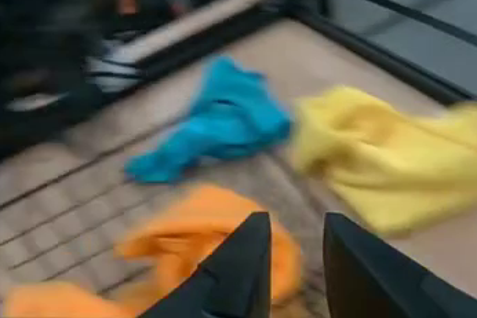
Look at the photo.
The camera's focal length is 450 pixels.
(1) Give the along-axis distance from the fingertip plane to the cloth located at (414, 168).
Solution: Approx. 27.6 centimetres.
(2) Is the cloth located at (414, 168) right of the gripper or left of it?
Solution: Right.
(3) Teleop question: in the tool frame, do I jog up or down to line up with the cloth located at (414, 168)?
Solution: Down.
